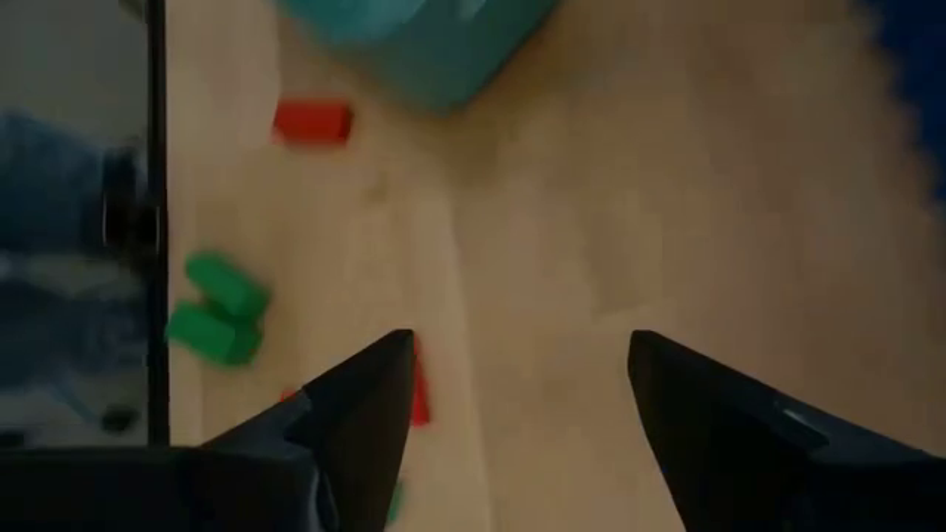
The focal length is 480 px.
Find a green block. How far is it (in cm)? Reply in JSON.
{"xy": [228, 287], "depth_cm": 34.9}
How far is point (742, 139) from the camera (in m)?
0.30
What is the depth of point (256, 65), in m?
0.41
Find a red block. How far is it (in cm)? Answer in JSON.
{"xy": [314, 120], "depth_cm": 36.9}
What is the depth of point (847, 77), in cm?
29.2
